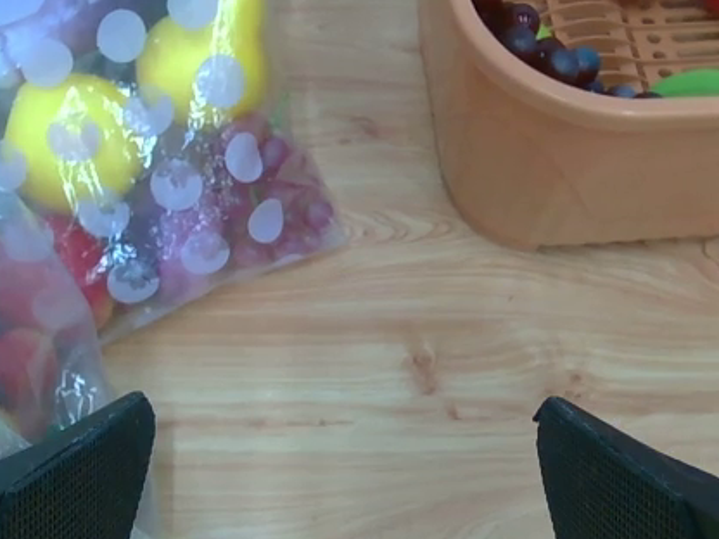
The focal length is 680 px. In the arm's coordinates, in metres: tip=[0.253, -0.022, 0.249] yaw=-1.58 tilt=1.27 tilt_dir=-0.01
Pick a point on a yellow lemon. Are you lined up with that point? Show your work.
Yellow lemon: pixel (73, 140)
Where the gripper would land if it went straight down: (349, 531)
Error right in the picture ~ -0.140 m
Error up in the picture ~ 0.178 m
Picture right, in the arm's axes = (cos(yaw), sin(yaw)) = (cos(-1.58), sin(-1.58)) = (-0.009, -1.000)
Picture up, in the arm's axes = (-sin(yaw), cos(yaw)) = (1.000, -0.009)
Move = error right * picture right + error up * picture up = -0.140 * (-0.009, -1.000) + 0.178 * (1.000, -0.009) = (0.179, 0.138) m
Goal = tip + move = (0.253, -0.022) + (0.179, 0.138) = (0.432, 0.116) m
Length of the move = sqrt(0.179**2 + 0.138**2) = 0.226 m
Lined up (within 0.02 m)? 0.226 >= 0.02, so no
